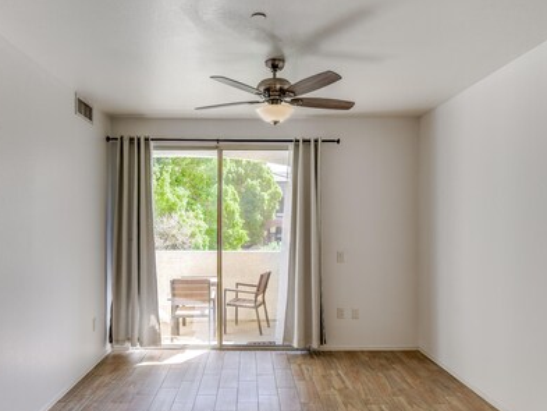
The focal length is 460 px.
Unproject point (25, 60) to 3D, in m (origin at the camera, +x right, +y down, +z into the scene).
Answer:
(-1.65, -0.96, 3.00)

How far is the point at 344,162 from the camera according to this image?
16.4 feet

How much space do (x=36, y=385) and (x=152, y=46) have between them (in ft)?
7.97

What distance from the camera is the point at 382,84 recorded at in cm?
385

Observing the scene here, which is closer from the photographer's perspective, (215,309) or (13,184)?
(13,184)

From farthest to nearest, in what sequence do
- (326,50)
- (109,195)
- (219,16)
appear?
(109,195) > (326,50) > (219,16)

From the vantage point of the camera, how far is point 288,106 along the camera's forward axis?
3.07 meters

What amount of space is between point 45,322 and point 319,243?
8.95 ft

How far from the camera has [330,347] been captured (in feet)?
16.1

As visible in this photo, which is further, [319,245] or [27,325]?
[319,245]

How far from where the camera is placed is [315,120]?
4975 mm

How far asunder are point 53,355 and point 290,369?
207 cm

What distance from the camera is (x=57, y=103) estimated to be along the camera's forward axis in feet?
11.6

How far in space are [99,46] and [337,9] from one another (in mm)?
1502

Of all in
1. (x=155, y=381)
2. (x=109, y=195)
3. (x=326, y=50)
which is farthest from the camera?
(x=109, y=195)

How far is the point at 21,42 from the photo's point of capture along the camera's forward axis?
282 cm

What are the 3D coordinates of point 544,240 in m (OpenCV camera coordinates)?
(1.69, 0.22, 2.94)

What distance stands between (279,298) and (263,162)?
4.89ft

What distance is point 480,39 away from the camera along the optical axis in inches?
116

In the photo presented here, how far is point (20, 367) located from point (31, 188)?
1182mm

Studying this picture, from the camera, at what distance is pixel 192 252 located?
4.94m

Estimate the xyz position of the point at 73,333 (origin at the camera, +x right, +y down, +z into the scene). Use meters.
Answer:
(-1.71, 1.09, 3.75)

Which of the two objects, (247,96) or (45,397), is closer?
(45,397)
